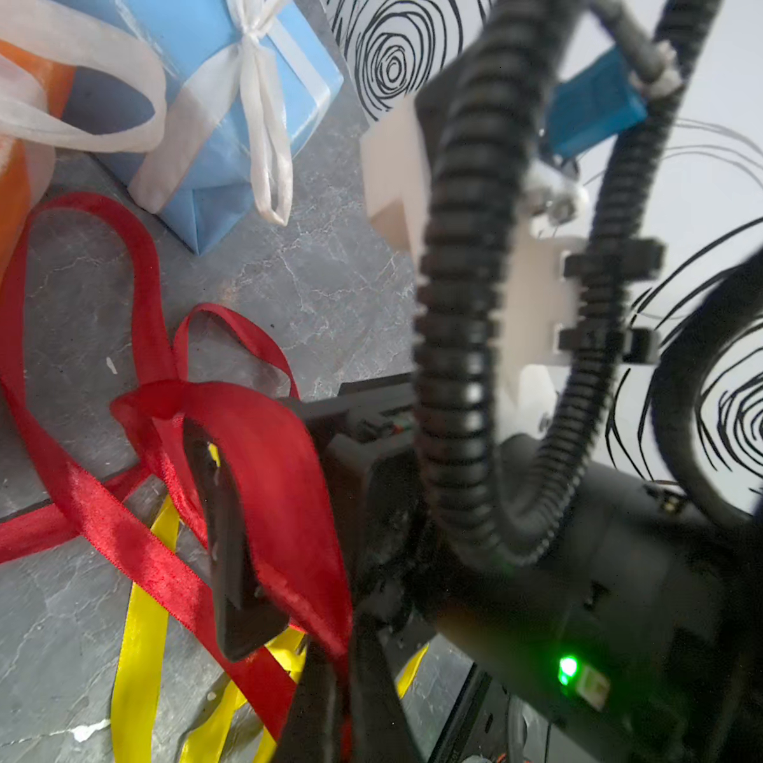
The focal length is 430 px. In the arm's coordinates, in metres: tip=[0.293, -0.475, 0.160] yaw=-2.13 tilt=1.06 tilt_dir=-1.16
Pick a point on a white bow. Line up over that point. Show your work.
White bow: pixel (264, 119)
Spot straight below the gripper: (263, 613)
Error right in the image: about 0.009 m
Error up in the image: about 0.199 m
Image right, in the arm's axes = (cos(yaw), sin(yaw)) = (cos(-2.13), sin(-2.13)) = (-0.531, -0.848)
Image up, in the arm's axes = (-sin(yaw), cos(yaw)) = (0.848, -0.531)
Move = error right * image right + error up * image up = 0.009 * (-0.531, -0.848) + 0.199 * (0.848, -0.531) = (0.164, -0.113) m
Goal = tip + move = (0.293, -0.475) + (0.164, -0.113) = (0.457, -0.588) m
Distance to move = sqrt(0.164^2 + (-0.113)^2) = 0.199 m
Lined up to begin with (within 0.02 m)? 0.199 >= 0.02, so no
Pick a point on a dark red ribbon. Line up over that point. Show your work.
Dark red ribbon: pixel (105, 517)
Spot straight below the gripper: (263, 613)
Error right in the image: about -0.009 m
Error up in the image: about 0.028 m
Image right, in the arm's axes = (cos(yaw), sin(yaw)) = (cos(-2.13), sin(-2.13)) = (-0.531, -0.848)
Image up, in the arm's axes = (-sin(yaw), cos(yaw)) = (0.848, -0.531)
Move = error right * image right + error up * image up = -0.009 * (-0.531, -0.848) + 0.028 * (0.848, -0.531) = (0.029, -0.007) m
Goal = tip + move = (0.293, -0.475) + (0.029, -0.007) = (0.322, -0.482) m
Distance to move = sqrt(0.029^2 + (-0.007)^2) = 0.030 m
Lined up to begin with (within 0.02 m)? 0.030 >= 0.02, so no
